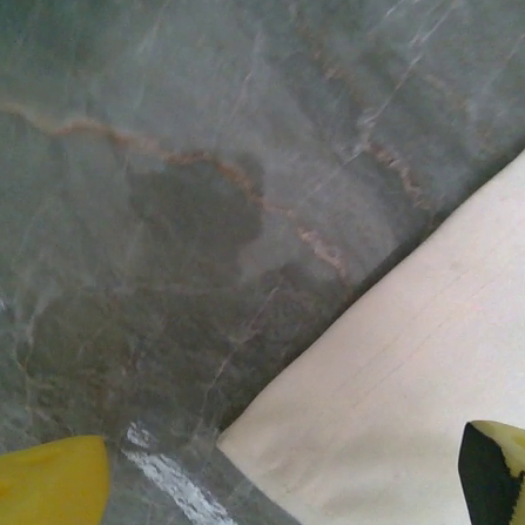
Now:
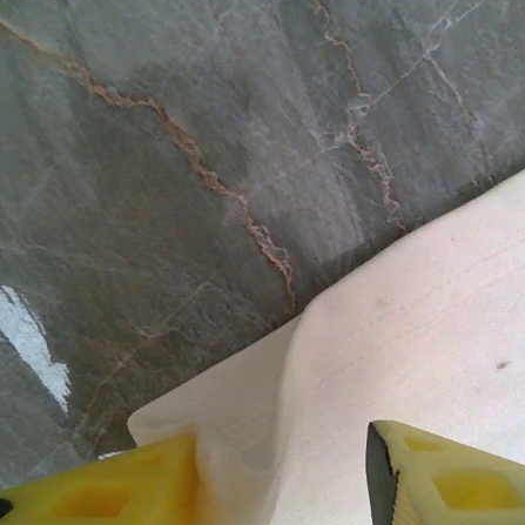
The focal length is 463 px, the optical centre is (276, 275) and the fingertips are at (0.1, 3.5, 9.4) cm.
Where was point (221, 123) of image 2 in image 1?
[262, 159]
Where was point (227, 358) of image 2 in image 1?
[306, 349]
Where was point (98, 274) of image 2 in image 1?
[190, 297]
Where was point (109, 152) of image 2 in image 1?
[182, 199]
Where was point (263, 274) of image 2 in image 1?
[320, 271]
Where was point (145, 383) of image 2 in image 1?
[242, 382]
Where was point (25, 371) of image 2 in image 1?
[148, 389]
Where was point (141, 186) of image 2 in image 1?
[210, 220]
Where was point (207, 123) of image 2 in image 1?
[251, 161]
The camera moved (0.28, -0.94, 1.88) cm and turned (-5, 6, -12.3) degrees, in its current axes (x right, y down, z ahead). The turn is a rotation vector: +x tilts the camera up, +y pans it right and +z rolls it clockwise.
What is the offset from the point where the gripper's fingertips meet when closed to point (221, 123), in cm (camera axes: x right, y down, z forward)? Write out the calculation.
In image 1: (262, 159)
Lens distortion: small
Without the rotation = (262, 159) rotated by (5, -6, 12.3) degrees = (243, 109)
Shift in x = 243 − 221 = 22 px
Pixels from centre = 243 − 276 = -33 px
Depth = (focal length × move right − pixels from centre × move ahead) / shift = (463 × 0.28 − (-33) × 1.88) / 22 = (129.64 − (-62.04)) / 22 = 191.68 / 22 = 8.7 cm
Right of the camera = (x − centre x) × depth / focal length = (221 − 276) × 8.7 / 463 = -1.0 cm
Down from the camera = (y − centre y) × depth / focal length = (123 − 275) × 8.7 / 463 = -2.9 cm
Offset = (right, down, depth) − fingertips = (-1.0, -2.9, 8.7) − (0.1, 3.5, 9.4) = (-1.1, -6.4, -0.7) cm
Between the fingers? no
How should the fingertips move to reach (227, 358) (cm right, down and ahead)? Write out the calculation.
In image 1: (306, 349)
Lens distortion: small
Without the rotation = (306, 349) rotated by (5, -6, 12.3) degrees = (246, 308)
Shift in y = 308 − 358 = -50 px
Pixels from centre = 308 − 275 = 33 px
Depth = (focal length × move down − pixels from centre × move ahead) / shift = (463 × (-0.94) − 33 × 1.88) / (-50) = (-435.22 − 62.04) / (-50) = -497.26 / (-50) = 9.9 cm
Right of the camera = (x − centre x) × depth / focal length = (227 − 276) × 9.9 / 463 = -1.0 cm
Down from the camera = (y − centre y) × depth / focal length = (358 − 275) × 9.9 / 463 = 1.8 cm
Offset = (right, down, depth) − fingertips = (-1.0, 1.8, 9.9) − (0.1, 3.5, 9.4) = (-1.1, -1.7, 0.5) cm
Between the fingers? maybe
